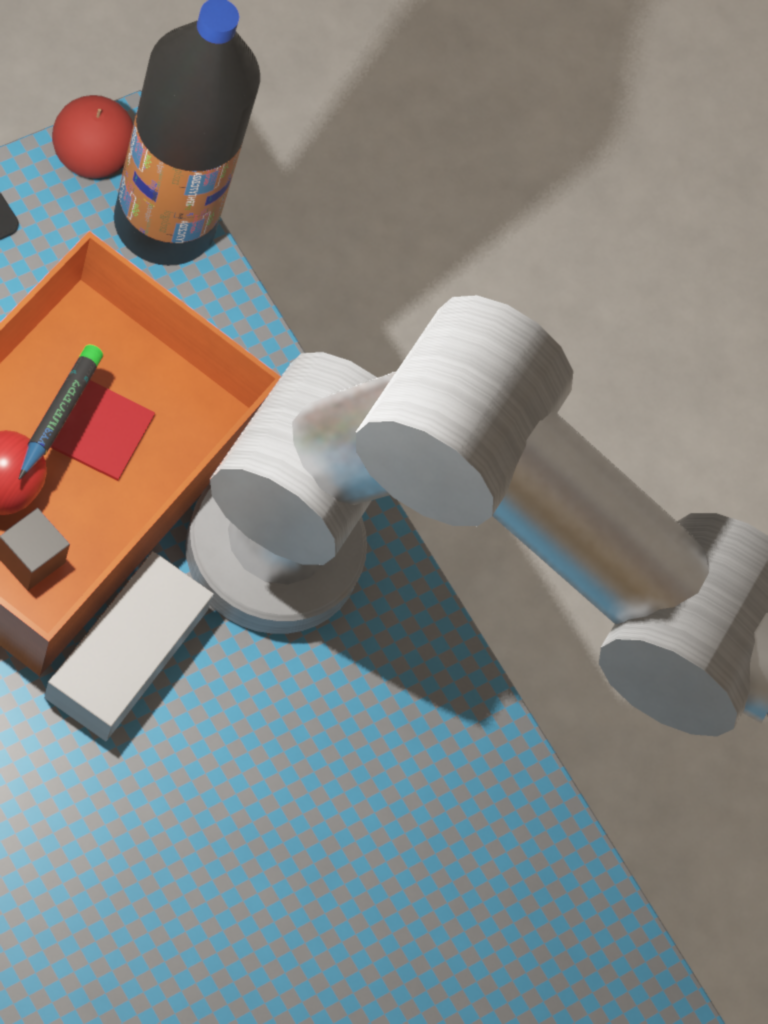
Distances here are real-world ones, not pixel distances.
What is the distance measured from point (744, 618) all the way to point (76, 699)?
0.531m

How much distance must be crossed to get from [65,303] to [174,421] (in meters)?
0.137

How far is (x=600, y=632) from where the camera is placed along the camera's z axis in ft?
9.969

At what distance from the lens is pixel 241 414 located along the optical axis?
2.376 m

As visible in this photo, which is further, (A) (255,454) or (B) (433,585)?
(B) (433,585)

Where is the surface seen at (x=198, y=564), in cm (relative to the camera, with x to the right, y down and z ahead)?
(-14.7, 4.2, 228.2)

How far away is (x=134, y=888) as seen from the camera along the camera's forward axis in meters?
2.196

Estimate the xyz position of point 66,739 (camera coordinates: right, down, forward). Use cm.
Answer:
(-24.7, 17.7, 223.4)

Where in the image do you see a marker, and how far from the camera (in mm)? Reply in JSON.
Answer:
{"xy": [61, 406], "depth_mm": 2267}

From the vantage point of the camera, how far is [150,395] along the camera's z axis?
2.367 meters

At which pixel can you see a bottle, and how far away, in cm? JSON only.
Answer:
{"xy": [186, 137], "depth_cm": 224.0}

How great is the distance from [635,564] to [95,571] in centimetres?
49.8

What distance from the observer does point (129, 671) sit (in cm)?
222.9

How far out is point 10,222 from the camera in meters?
2.400

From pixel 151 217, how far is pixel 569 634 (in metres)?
0.859

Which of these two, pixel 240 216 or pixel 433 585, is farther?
pixel 240 216

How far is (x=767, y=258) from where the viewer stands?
3.274 m

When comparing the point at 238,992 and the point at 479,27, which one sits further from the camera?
the point at 479,27

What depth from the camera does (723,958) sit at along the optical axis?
2916 millimetres
